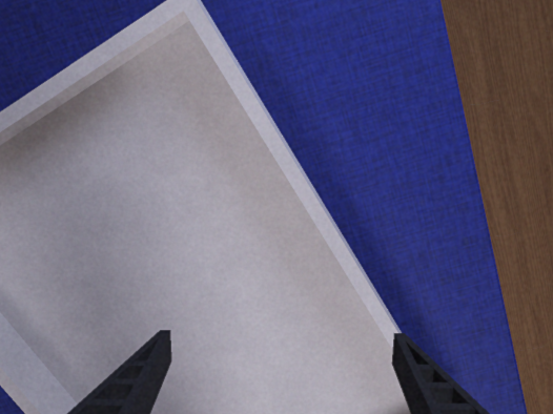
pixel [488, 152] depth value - 110.4 cm
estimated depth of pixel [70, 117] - 25.4 cm
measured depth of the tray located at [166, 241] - 27.4 cm
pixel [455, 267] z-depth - 28.1 cm
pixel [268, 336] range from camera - 29.1 cm
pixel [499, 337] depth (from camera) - 29.4 cm
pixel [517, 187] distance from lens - 112.7 cm
